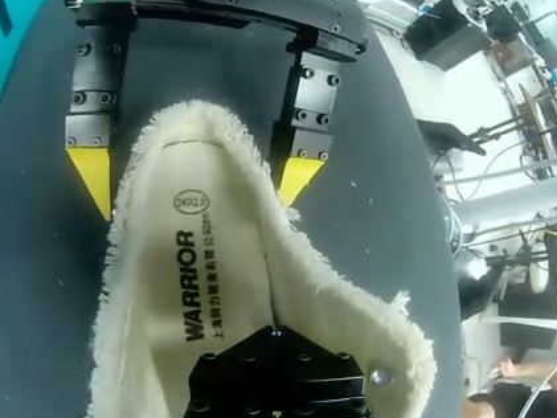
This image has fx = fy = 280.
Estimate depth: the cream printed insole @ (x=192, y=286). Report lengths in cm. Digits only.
11.9
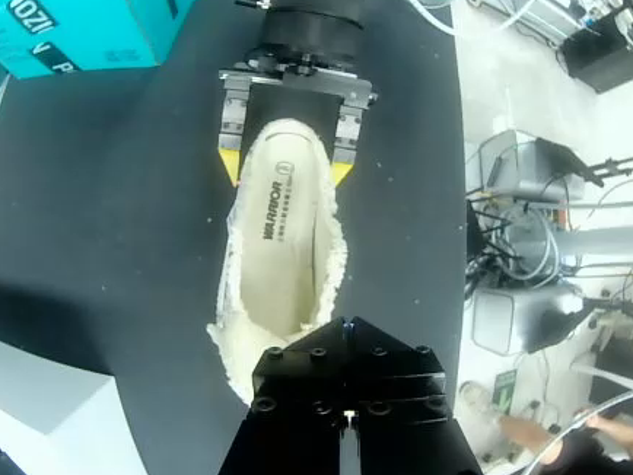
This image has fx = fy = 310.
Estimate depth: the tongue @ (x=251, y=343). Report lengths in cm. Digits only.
20.6
